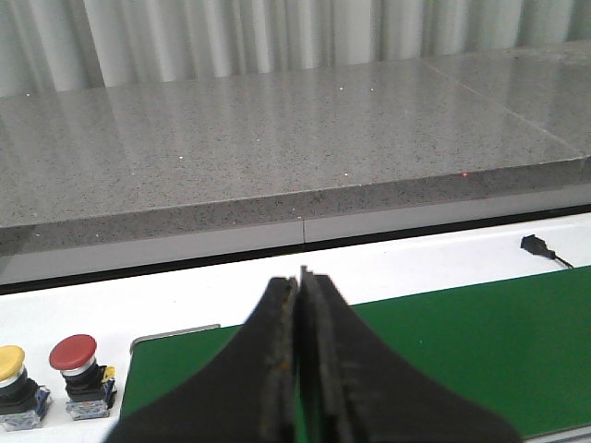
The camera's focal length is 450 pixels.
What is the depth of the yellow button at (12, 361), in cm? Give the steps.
True size ≈ 2.9 cm
Opposite edges: (12, 345), (12, 376)
Apparent size = 376 − 345 = 31 px
Distance from the camera = focal length × true size / apparent size = 450 × 2.9 / 31 = 42.1 cm
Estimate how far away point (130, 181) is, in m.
0.629
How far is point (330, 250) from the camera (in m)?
0.619
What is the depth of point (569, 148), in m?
0.627
